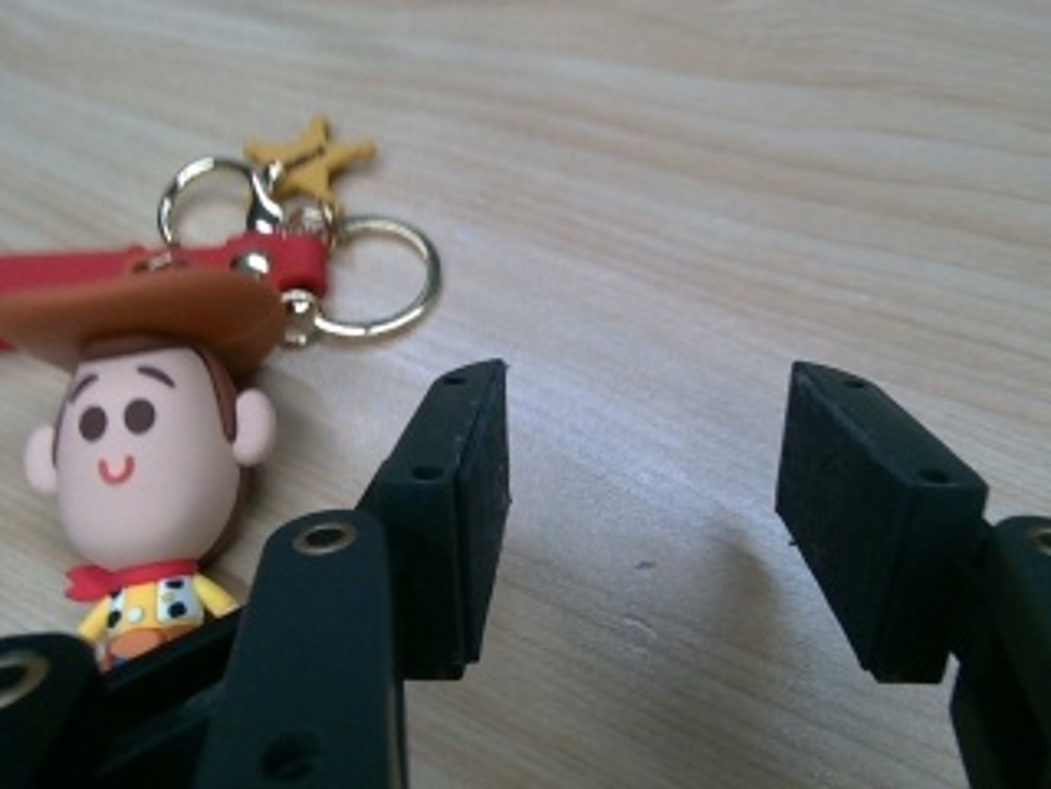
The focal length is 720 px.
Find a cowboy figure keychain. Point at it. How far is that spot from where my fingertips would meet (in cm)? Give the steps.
Where the fingertips would meet: at (643, 435), depth ~ 11.2 cm
Cowboy figure keychain: at (159, 320), depth ~ 10.5 cm
Forward = object depth - fingertip depth = 10.5 - 11.2 = -0.7 cm
Right of the fingertips ~ -7.2 cm
Down from the fingertips ~ -1.7 cm
Total distance = sqrt(forward**2 + right**2 + down**2) = sqrt((-0.7)**2 + (-7.2)**2 + (-1.7)**2) = 7.4 cm
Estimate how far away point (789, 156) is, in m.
0.164
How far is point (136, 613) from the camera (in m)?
0.097
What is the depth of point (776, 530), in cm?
11.8
